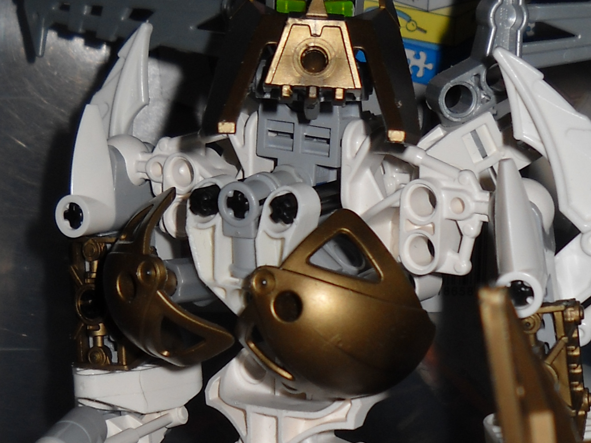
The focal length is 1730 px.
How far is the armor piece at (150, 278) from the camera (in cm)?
28.4
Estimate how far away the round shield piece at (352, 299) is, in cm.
27.2
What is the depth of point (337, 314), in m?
0.264
